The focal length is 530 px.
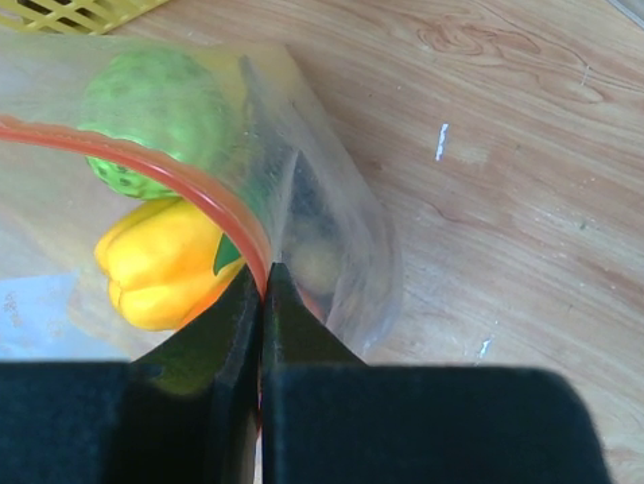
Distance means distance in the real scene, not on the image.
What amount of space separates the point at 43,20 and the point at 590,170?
0.374 meters

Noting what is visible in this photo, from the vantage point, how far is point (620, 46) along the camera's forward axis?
0.350 m

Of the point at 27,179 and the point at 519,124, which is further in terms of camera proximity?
the point at 27,179

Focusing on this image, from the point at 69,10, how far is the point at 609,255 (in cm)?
38.9

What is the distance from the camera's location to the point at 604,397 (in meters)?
0.359

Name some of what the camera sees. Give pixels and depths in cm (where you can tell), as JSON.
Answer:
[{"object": "orange-red zipper", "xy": [104, 143]}, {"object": "zip-top bag", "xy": [333, 223]}, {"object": "green bumpy ball", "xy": [151, 123]}, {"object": "yellow pepper", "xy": [163, 266], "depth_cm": 25.1}]

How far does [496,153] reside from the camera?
0.361m

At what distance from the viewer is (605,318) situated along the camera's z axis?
0.357m

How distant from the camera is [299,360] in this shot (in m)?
0.082

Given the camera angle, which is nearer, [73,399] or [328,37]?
[73,399]

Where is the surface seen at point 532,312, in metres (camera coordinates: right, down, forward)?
(0.140, 0.046, 0.362)

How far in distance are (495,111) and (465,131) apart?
0.024 metres

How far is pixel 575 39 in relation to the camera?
0.353 metres

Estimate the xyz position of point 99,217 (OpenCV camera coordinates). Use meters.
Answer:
(-0.168, -0.018, 0.385)

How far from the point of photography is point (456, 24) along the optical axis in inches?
14.20

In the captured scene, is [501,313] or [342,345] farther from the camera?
[501,313]

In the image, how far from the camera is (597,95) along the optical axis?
1.158 feet

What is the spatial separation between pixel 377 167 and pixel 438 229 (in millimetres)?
60
